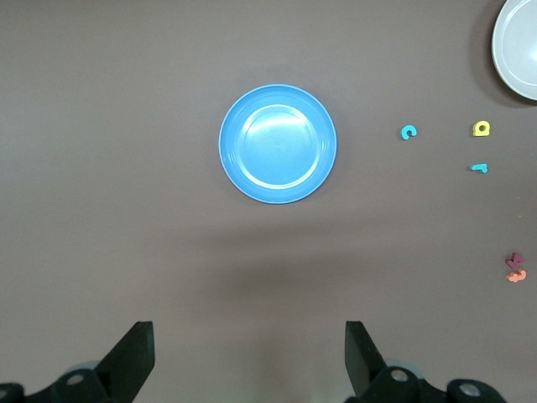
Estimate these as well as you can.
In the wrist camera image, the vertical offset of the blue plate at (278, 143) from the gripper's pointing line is 0.132 meters up.
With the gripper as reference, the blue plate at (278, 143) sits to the right.
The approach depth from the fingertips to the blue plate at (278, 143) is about 0.411 meters.
